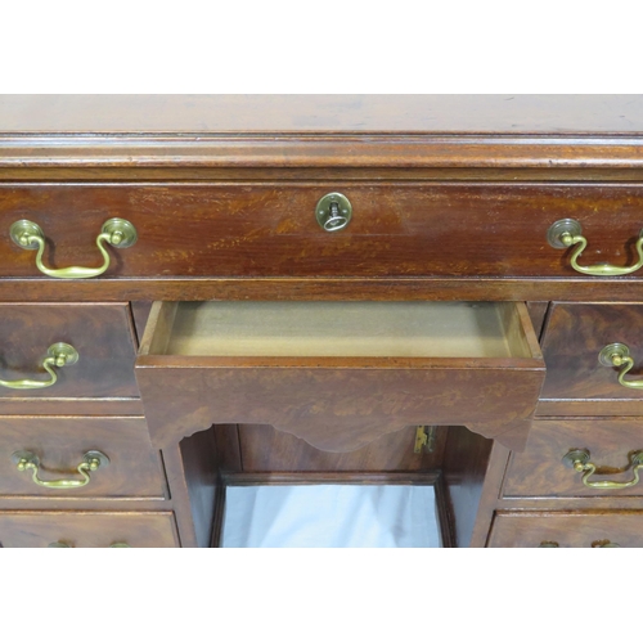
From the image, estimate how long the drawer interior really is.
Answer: ~0.366 m
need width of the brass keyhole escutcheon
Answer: ~0.036 m
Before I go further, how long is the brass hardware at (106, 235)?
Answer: ~0.106 m
